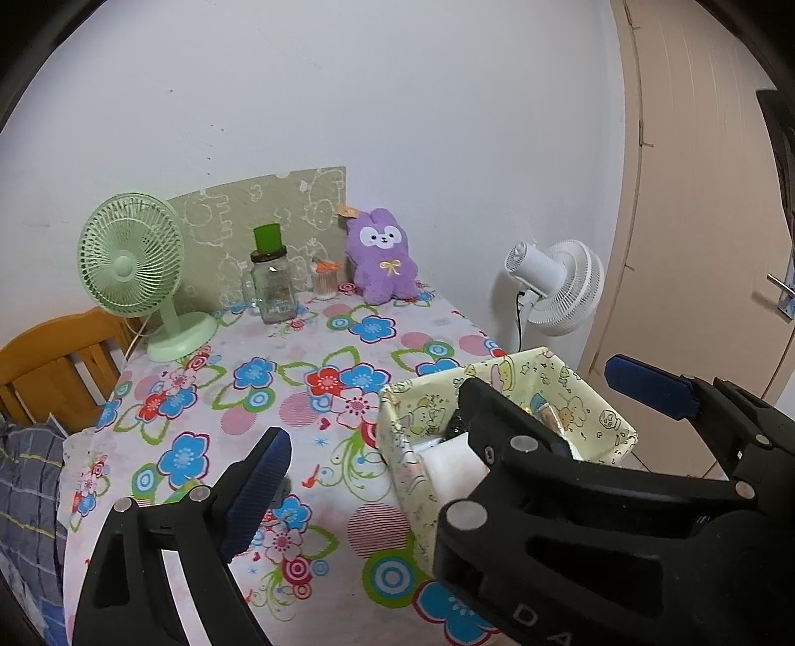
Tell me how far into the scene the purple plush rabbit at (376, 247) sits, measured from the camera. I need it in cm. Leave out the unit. 60.5
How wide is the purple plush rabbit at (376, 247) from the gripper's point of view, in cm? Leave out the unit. 11.8
